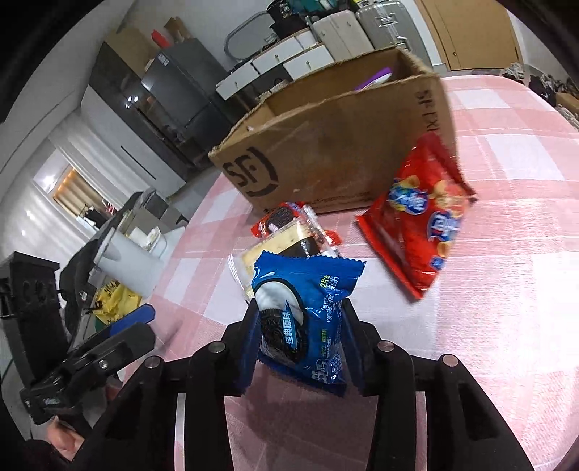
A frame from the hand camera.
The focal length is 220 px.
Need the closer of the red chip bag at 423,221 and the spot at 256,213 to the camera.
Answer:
The red chip bag at 423,221.
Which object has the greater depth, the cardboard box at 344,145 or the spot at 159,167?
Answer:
The spot at 159,167.
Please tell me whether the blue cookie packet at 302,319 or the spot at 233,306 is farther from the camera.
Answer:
The spot at 233,306.
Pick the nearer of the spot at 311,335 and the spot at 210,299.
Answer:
The spot at 311,335.
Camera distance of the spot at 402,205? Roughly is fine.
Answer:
5 in.
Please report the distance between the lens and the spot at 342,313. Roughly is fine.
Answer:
4 in.
